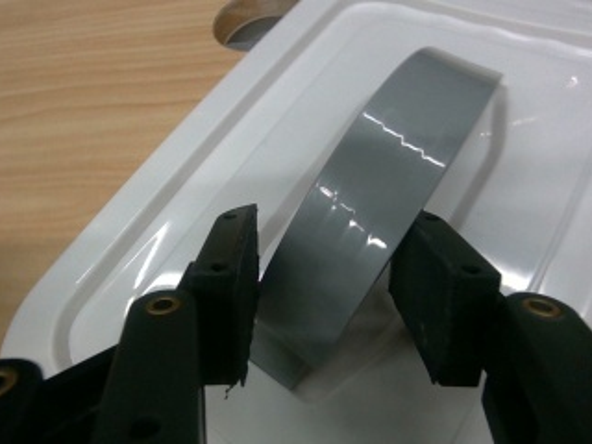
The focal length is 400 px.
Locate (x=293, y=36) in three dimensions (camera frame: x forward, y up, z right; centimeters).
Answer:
(19.2, 8.9, -0.1)

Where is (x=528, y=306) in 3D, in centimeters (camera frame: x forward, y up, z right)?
(7.0, -1.4, 4.0)

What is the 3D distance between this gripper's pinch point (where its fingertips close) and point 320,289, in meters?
0.026

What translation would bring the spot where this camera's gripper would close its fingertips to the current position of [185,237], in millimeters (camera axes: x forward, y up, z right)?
(36, 1, -47)

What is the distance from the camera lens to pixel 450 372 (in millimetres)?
77

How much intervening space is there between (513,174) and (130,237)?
140mm

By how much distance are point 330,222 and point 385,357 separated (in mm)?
53

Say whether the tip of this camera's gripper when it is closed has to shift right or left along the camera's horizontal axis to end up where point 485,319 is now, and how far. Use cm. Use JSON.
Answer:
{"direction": "right", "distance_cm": 2.9}

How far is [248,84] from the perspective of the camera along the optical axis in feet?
0.595

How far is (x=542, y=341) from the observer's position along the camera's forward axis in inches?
2.40

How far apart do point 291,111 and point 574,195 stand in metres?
0.106

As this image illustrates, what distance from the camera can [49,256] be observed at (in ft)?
0.507

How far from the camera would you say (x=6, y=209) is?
0.170 m

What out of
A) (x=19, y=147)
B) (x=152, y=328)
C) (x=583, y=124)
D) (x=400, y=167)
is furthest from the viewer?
(x=19, y=147)

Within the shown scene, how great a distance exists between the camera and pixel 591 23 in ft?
0.543

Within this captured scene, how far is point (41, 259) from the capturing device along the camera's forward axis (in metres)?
0.154

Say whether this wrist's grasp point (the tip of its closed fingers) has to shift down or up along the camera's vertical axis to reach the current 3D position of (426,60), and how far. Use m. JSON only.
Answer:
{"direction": "up", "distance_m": 0.045}

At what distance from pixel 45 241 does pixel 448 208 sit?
0.154 m

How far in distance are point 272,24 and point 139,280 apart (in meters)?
0.147

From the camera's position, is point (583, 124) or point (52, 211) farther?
point (52, 211)

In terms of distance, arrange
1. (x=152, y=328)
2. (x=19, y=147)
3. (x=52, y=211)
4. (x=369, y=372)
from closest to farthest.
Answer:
(x=152, y=328) < (x=369, y=372) < (x=52, y=211) < (x=19, y=147)

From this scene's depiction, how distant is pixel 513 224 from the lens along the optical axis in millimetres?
131

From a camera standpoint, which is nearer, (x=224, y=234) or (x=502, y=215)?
(x=224, y=234)

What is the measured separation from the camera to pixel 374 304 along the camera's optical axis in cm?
10.8

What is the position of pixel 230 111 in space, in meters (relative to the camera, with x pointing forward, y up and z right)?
(0.175, 0.048, -0.029)
